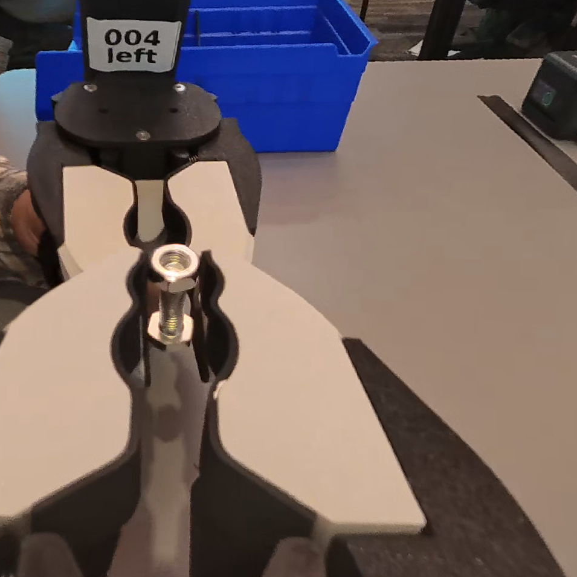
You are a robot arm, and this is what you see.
From the lens, point (x=166, y=388) is about 10.7 inches away.
From the lens, the blue bin located at (x=272, y=86) is about 16.8 inches away.
From the lens, the threaded shaft located at (x=169, y=309) is about 5.4 inches away.
From the lens, point (x=105, y=5) is about 7.1 inches away.
From the lens, point (x=28, y=171) is about 6.7 inches away.
From the lens, point (x=225, y=480) is about 2.7 inches away.
The z-distance from the camera to point (x=461, y=386) is 12.1 inches.
Of point (x=394, y=46) and point (x=245, y=550), the one with the larger depth is point (x=394, y=46).
